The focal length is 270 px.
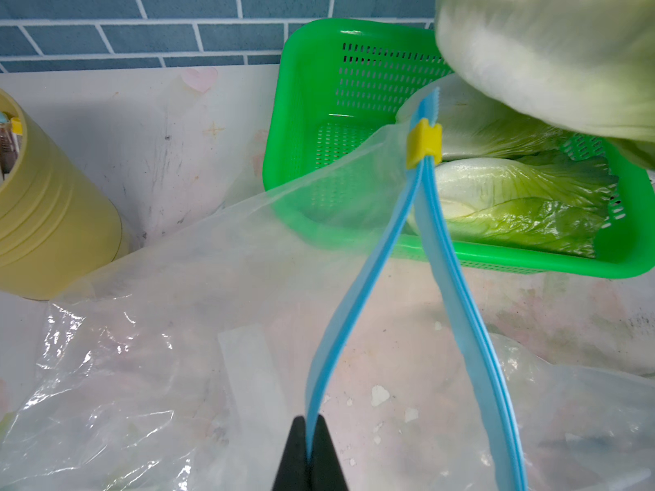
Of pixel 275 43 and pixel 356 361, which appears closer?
pixel 356 361

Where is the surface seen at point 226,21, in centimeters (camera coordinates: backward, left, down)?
(-37.9, 13.7, -28.1)

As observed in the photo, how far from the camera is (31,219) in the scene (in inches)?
6.54

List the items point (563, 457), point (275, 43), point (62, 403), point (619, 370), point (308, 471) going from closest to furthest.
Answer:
point (308, 471) → point (62, 403) → point (563, 457) → point (619, 370) → point (275, 43)

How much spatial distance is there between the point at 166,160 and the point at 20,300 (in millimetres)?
207

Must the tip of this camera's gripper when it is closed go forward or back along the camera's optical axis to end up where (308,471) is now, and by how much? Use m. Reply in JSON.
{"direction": "back", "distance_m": 0.026}

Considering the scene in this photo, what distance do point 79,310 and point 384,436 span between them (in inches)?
12.58

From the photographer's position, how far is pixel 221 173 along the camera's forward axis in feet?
1.144

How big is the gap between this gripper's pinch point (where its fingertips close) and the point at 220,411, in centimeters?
20.1

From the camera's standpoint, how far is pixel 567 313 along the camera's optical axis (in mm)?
345

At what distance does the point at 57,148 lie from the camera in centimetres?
19.2

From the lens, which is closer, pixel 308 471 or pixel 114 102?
pixel 308 471

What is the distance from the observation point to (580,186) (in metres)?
0.268

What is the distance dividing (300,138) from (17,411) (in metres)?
0.382

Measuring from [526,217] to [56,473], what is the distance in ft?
1.517

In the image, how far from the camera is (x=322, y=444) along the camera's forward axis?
7.4cm

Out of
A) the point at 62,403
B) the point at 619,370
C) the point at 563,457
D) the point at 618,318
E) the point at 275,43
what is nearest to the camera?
the point at 62,403

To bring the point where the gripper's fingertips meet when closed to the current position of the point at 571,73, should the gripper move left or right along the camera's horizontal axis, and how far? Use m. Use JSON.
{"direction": "right", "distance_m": 0.148}

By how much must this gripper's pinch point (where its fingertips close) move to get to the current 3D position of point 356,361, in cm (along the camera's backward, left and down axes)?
(-19.5, -3.6, 5.9)

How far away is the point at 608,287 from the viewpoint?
1.204 ft

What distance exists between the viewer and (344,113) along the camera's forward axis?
40.0 centimetres

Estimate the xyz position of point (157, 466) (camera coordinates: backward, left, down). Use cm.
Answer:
(-22.2, 15.0, 18.3)

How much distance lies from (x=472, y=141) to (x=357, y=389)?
0.877ft

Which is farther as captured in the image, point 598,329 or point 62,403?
point 598,329

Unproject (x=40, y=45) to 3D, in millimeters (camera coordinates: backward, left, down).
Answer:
(-352, 377, -247)

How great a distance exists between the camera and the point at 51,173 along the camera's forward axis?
177 mm

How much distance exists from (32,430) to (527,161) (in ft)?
1.730
